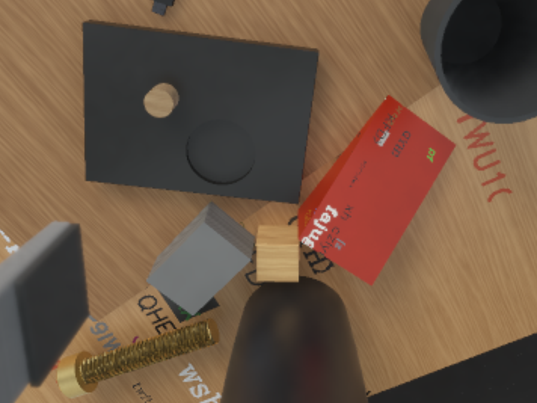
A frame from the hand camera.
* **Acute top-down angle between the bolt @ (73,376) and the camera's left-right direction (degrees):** 22
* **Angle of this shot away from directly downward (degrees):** 24
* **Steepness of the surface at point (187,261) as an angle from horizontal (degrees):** 0
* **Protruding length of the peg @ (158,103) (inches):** 0.6
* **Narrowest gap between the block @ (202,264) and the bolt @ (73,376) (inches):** 0.7
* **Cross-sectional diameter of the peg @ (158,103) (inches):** 0.7
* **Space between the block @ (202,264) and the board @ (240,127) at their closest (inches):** 0.4
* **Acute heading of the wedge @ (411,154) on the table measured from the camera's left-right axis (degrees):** 56
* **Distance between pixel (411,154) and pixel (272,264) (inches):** 4.7
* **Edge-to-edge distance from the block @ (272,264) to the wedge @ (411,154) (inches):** 0.4
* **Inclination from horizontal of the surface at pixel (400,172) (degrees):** 24
